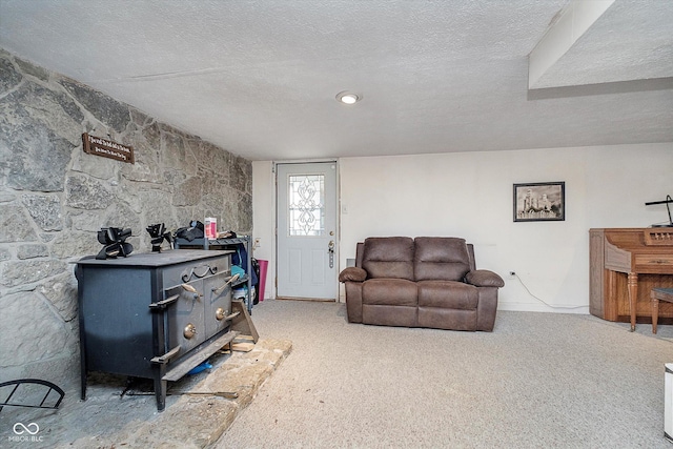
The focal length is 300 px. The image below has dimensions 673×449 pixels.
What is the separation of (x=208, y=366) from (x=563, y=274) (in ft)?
13.3

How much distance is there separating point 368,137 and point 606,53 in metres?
2.01

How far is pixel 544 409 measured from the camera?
1729mm

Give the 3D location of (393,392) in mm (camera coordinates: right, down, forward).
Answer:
(367, 1077, 1903)

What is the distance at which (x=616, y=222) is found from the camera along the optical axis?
3.54 meters

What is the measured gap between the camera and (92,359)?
171cm

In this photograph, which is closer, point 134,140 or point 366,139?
point 134,140

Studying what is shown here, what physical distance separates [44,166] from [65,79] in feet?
1.93

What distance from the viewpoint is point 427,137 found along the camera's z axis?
3.21m

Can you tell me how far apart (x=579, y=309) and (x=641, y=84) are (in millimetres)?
2721

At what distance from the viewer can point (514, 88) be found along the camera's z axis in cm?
206

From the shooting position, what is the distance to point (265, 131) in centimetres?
300

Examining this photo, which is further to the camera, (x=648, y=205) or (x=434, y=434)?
(x=648, y=205)

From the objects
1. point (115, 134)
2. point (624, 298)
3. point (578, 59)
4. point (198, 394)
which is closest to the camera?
point (578, 59)

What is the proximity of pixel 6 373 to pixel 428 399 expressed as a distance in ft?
7.66

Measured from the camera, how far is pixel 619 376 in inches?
81.6

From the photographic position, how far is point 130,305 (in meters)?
1.62

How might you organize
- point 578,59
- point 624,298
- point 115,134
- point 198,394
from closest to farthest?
point 578,59 → point 198,394 → point 115,134 → point 624,298

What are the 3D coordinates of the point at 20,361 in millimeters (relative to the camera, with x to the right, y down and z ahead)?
(-1716, 742, 1615)

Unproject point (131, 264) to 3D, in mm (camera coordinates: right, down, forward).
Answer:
(-1098, 215, 1597)

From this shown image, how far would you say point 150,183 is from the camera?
8.39 feet

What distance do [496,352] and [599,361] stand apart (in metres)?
0.73

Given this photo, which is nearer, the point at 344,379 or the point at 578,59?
the point at 578,59
